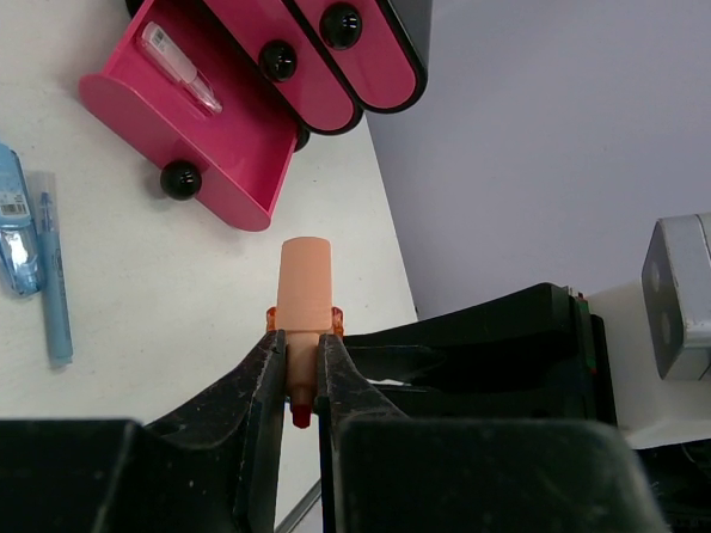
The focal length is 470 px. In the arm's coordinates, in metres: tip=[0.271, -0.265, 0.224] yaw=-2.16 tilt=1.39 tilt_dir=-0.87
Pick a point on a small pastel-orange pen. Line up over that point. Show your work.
Small pastel-orange pen: pixel (302, 307)
Where the gripper would land: (299, 344)
Error right in the picture ≈ 0.006 m
Error up in the picture ≈ 0.015 m
Picture right, in the arm's axes = (cos(yaw), sin(yaw)) = (cos(-2.16), sin(-2.16)) = (-0.556, -0.831)
Picture up, in the arm's axes = (-sin(yaw), cos(yaw)) = (0.831, -0.556)
Move = error right × picture right + error up × picture up = 0.006 × (-0.556, -0.831) + 0.015 × (0.831, -0.556) = (0.009, -0.013) m
Target = tip + move = (0.271, -0.265) + (0.009, -0.013) = (0.280, -0.278) m
Distance to move = √(0.009² + (-0.013)²) = 0.016 m
Lined up before the move (within 0.02 m)? 0.016 < 0.02, so yes
